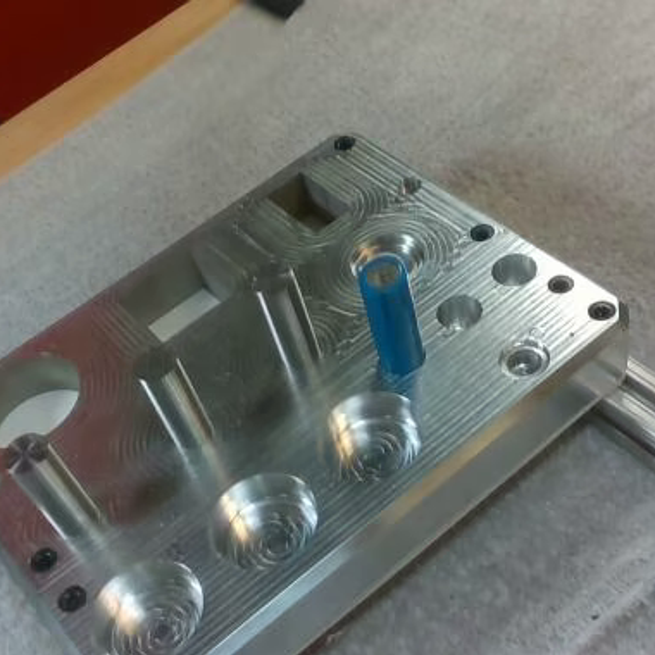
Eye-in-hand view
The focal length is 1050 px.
the bright blue cylinder at x=383, y=276 width, estimated:
1.7 centimetres
depth reading for the bright blue cylinder at x=383, y=276:
37.9 centimetres
